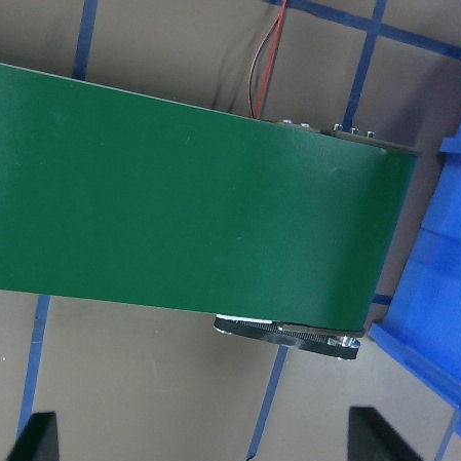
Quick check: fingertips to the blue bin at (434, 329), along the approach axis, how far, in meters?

0.259 m.

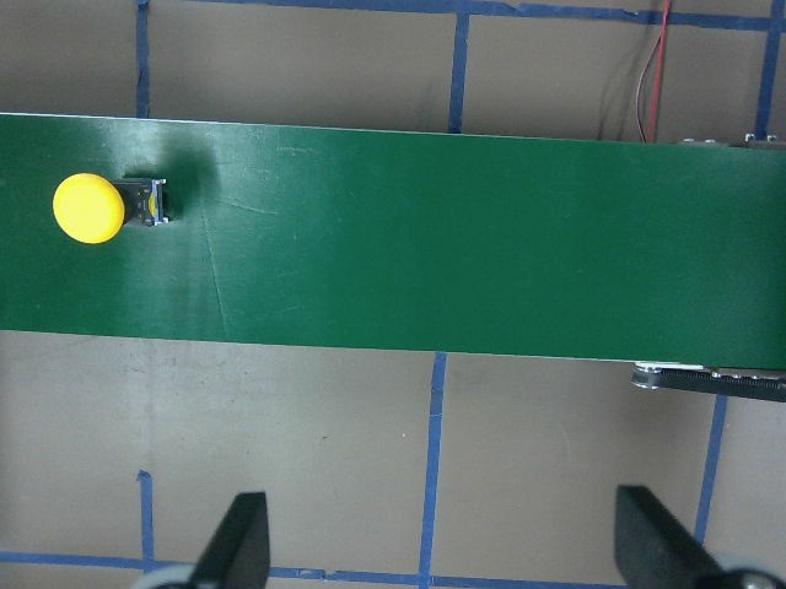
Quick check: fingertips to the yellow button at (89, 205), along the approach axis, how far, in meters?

0.184 m.

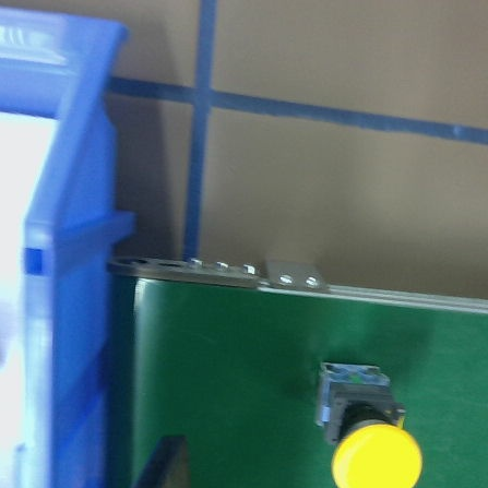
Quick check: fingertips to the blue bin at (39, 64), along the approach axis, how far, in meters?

0.099 m.

